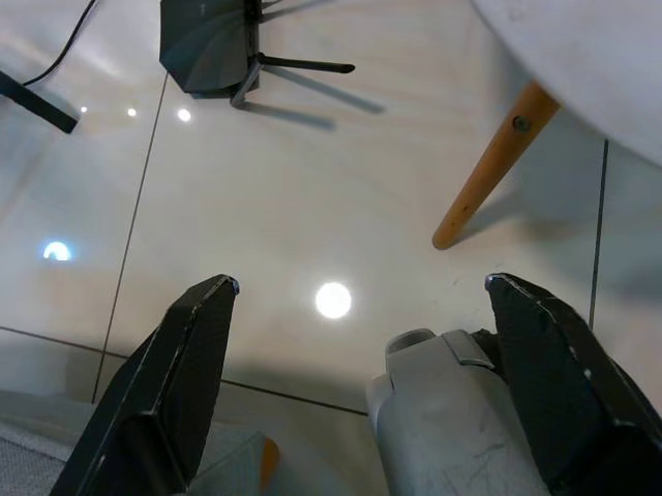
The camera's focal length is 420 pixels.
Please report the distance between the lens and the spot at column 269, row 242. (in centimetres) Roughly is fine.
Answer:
59 cm.
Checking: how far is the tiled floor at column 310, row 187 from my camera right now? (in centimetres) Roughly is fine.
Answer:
59 cm.
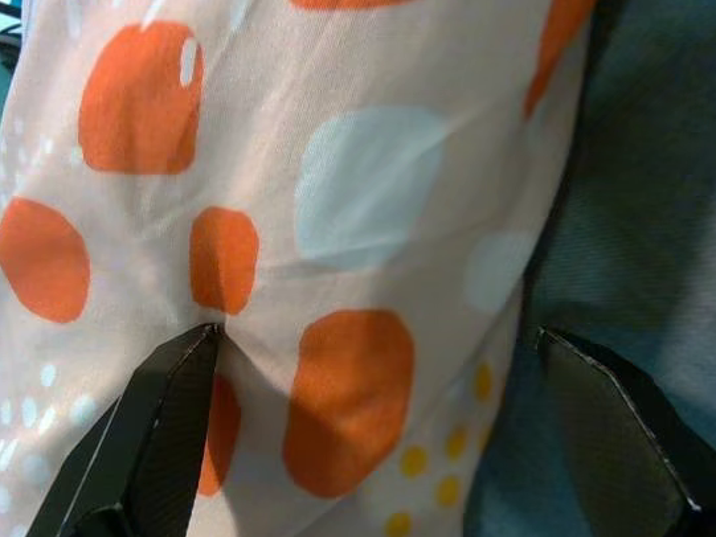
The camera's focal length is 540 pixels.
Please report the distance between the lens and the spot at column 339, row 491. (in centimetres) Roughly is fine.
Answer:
10 cm.
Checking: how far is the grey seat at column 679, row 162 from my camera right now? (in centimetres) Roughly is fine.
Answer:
11 cm.
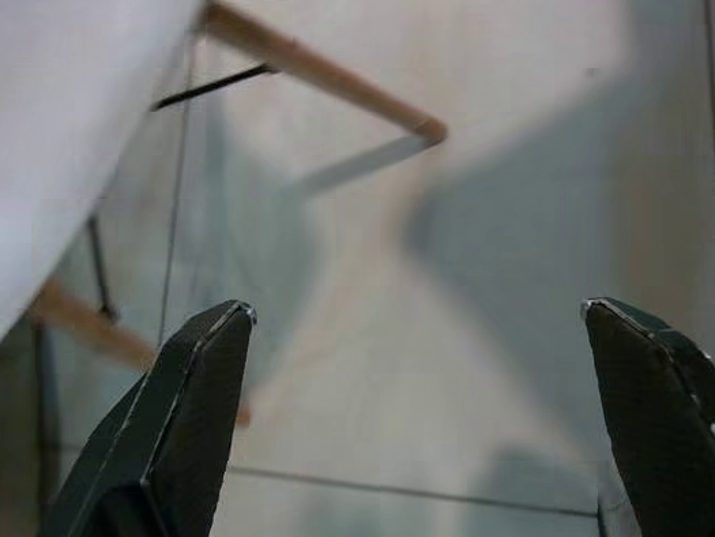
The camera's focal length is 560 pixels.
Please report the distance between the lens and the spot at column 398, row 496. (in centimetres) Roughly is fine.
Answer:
56 cm.
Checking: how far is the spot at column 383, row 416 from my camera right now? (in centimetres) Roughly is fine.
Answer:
57 cm.
